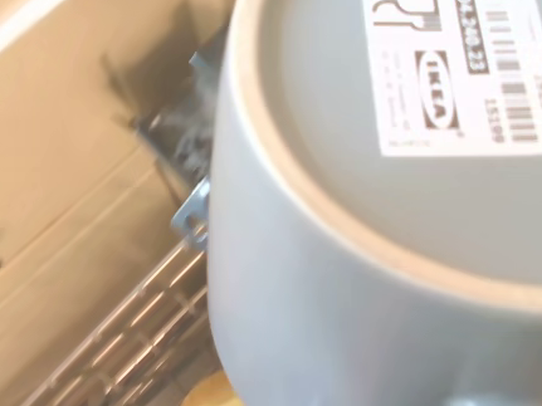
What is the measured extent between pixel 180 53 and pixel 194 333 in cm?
20.6

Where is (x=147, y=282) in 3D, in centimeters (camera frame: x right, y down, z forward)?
(-6.7, 4.3, 41.3)

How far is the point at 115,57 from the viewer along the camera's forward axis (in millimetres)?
364

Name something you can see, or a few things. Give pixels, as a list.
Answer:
- white barcode label [472, 60]

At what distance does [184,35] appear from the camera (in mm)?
394

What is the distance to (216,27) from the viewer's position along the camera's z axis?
1.228ft

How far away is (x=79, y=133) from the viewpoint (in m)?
0.40

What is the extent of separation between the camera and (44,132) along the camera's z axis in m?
0.37

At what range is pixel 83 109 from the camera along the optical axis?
15.03 inches

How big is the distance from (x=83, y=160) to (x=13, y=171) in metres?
0.05

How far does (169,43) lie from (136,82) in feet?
0.09

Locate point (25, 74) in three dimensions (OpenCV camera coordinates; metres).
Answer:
(-0.106, -0.056, 0.324)

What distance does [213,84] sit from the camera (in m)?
0.34

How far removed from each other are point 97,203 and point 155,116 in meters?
0.16

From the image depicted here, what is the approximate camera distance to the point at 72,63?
343mm
